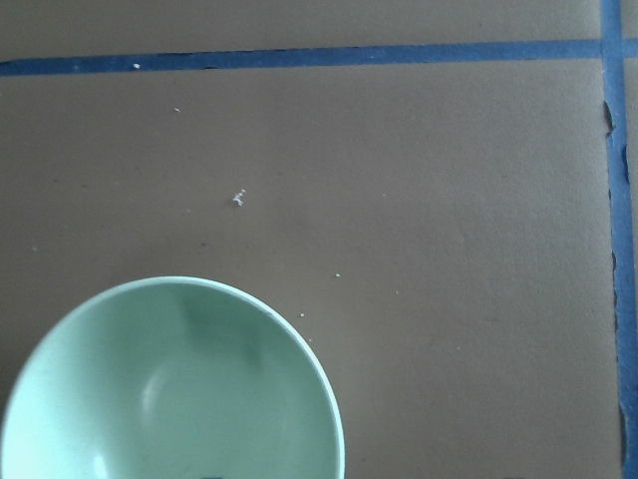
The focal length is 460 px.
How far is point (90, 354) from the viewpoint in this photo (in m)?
0.198

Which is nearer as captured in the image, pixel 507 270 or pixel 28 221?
pixel 507 270

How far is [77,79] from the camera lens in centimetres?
25.5

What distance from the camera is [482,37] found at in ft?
0.784

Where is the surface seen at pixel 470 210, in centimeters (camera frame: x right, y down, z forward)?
(7.5, -1.4, 23.1)

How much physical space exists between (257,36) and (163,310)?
0.152 metres

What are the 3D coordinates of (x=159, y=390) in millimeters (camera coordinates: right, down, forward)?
(-78, 74, 222)

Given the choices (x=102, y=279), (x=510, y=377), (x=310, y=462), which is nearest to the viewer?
(x=310, y=462)

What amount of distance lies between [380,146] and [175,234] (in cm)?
11.6

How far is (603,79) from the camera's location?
0.232 meters

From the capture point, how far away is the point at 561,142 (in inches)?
9.08

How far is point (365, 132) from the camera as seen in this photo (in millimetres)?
239

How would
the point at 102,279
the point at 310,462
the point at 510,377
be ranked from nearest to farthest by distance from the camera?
the point at 310,462 < the point at 510,377 < the point at 102,279

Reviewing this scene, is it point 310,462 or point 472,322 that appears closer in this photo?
point 310,462

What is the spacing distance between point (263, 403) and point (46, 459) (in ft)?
0.302

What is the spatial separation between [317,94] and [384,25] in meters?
0.051

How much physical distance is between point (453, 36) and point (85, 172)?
0.685 ft

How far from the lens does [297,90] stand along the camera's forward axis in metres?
0.244

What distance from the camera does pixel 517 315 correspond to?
225 millimetres

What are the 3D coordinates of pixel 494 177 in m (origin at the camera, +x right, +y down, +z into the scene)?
(0.088, -0.031, 0.232)

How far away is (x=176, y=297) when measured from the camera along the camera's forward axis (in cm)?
19.3

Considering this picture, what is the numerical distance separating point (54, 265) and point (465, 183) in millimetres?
220

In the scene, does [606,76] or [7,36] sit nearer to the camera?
[606,76]
